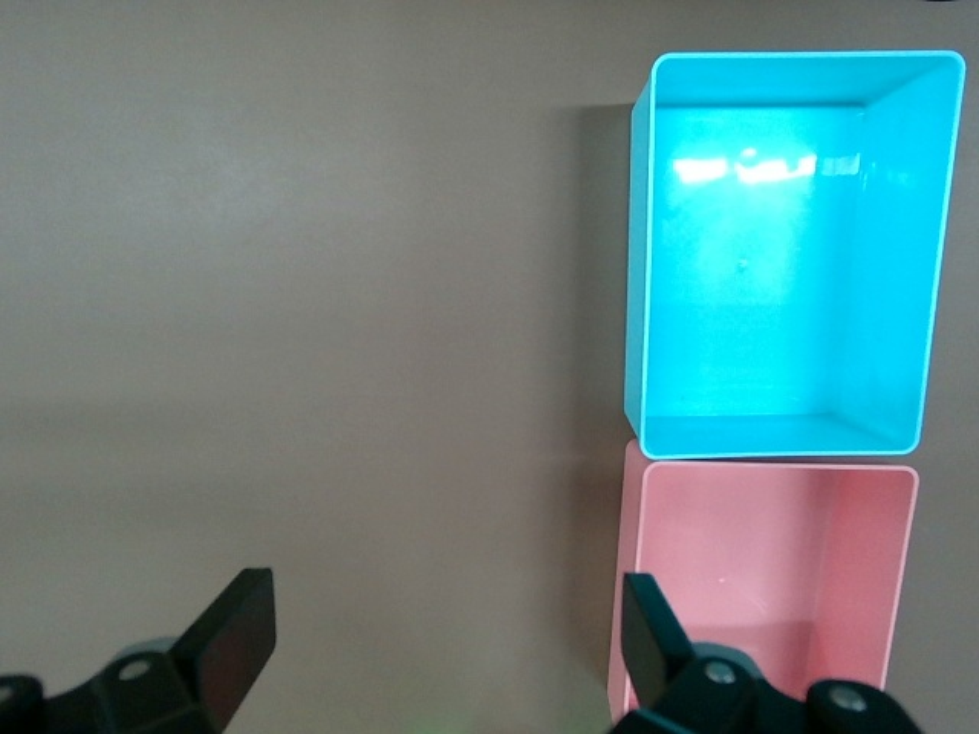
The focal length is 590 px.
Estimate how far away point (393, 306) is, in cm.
57.0
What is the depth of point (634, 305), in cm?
52.9
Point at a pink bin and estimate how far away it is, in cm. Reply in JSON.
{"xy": [776, 558], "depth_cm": 61.8}
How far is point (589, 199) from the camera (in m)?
0.555
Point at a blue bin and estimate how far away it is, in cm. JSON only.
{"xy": [793, 172], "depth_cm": 55.0}
